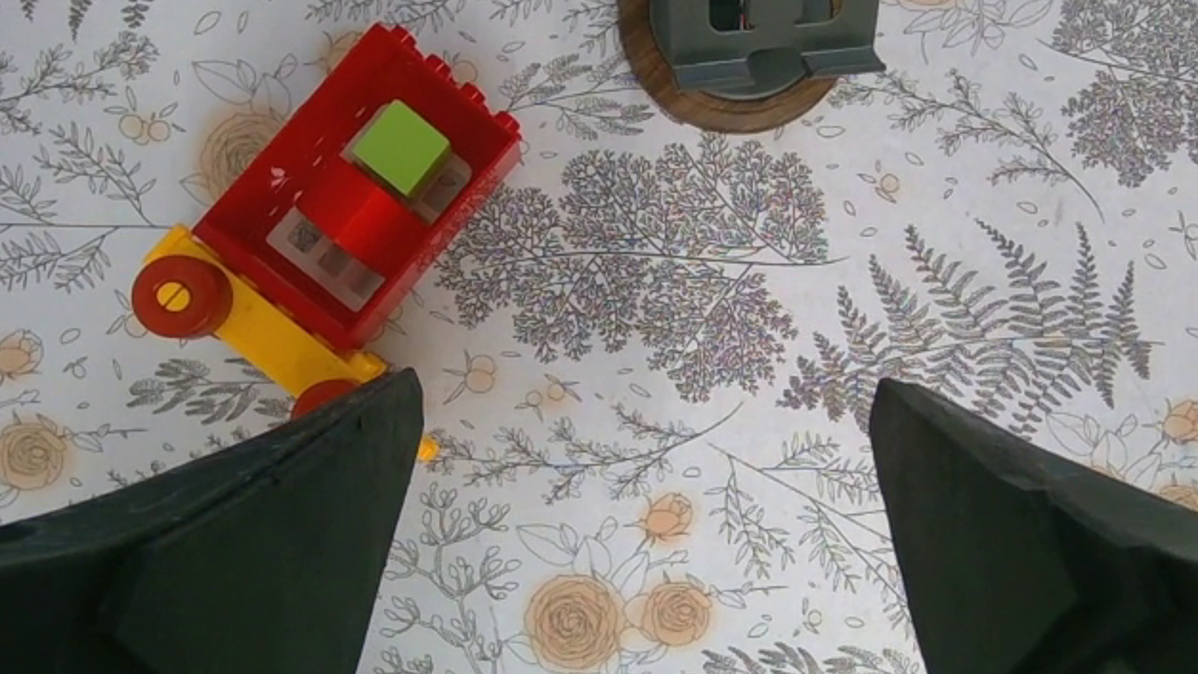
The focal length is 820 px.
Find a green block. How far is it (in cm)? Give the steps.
Pixel: (398, 146)
Opposite edges: (371, 124), (432, 175)
Size in pixels = √((432 − 371)² + (175 − 124)²) = 80 px
Real size ≈ 2.8 cm
Depth = focal length × real size / size in pixels = 820 × 2.8 / 80 = 28.7 cm
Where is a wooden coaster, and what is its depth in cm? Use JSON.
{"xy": [707, 117], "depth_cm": 32.4}
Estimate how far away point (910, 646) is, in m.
0.337
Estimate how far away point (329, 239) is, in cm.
30.9
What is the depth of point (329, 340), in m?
0.280
